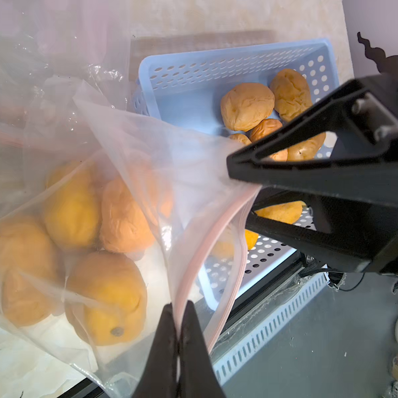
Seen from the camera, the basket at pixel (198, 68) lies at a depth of 26.1 cm.
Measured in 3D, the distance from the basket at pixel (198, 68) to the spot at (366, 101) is 19.3 cm.
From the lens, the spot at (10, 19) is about 20.0 cm away.
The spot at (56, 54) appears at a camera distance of 22.3 cm.
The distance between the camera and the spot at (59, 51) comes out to 22.6 cm.
